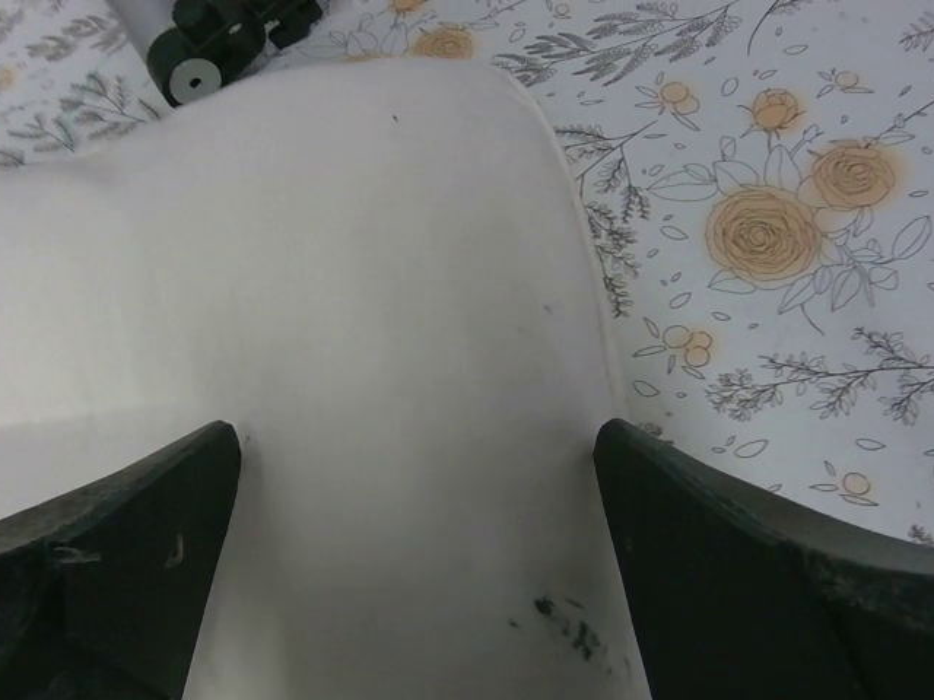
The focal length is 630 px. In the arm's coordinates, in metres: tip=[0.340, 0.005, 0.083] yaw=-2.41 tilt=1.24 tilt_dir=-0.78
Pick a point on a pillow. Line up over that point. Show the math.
Pillow: at (276, 292)
Going straight down, the gripper lands at: (417, 436)
Gap right in the picture ≈ -0.036 m
Gap up in the picture ≈ 0.039 m
Picture right, in the arm's axes = (cos(yaw), sin(yaw)) = (cos(-2.41), sin(-2.41)) = (-0.744, -0.668)
Picture up, in the arm's axes = (-sin(yaw), cos(yaw)) = (0.668, -0.744)
Move = gap right × picture right + gap up × picture up = -0.036 × (-0.744, -0.668) + 0.039 × (0.668, -0.744) = (0.053, -0.005) m
Target = tip + move = (0.340, 0.005) + (0.053, -0.005) = (0.393, 0.000) m
Length of the move = √(0.053² + (-0.005)²) = 0.053 m
Lined up before the move (within 0.02 m)? 0.053 ≥ 0.02, so no
